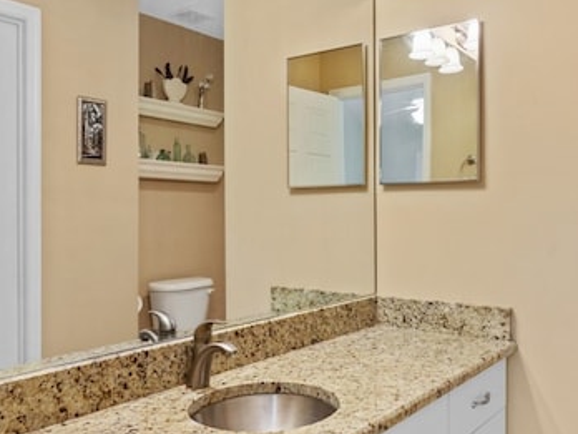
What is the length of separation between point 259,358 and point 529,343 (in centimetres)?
86

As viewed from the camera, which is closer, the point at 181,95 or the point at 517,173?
the point at 181,95

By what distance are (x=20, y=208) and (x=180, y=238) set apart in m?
0.43

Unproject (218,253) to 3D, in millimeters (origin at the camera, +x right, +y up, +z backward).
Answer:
(-192, -102, -1627)

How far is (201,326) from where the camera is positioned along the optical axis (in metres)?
1.42

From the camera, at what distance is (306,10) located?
197 centimetres

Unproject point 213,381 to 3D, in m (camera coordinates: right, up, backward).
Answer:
(-0.18, -0.41, -1.46)

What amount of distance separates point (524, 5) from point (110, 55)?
1.27 metres

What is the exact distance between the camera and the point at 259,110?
1787 millimetres

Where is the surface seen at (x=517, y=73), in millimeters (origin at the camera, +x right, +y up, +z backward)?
(741, 463, -1789)

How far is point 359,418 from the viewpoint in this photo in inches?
46.5

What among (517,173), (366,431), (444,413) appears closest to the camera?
(366,431)

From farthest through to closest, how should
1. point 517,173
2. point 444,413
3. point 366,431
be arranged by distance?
point 517,173 > point 444,413 > point 366,431

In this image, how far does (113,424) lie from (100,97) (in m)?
0.70

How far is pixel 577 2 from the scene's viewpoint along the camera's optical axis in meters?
1.67

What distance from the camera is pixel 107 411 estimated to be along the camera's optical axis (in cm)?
126

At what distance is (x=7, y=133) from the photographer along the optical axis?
1146mm

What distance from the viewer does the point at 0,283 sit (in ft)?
3.79

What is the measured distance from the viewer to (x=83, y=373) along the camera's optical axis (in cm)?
124

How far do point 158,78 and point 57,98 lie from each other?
284 millimetres

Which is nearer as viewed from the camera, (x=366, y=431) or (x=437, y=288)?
(x=366, y=431)

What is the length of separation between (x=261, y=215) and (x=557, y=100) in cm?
99

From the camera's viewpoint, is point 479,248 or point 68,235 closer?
point 68,235
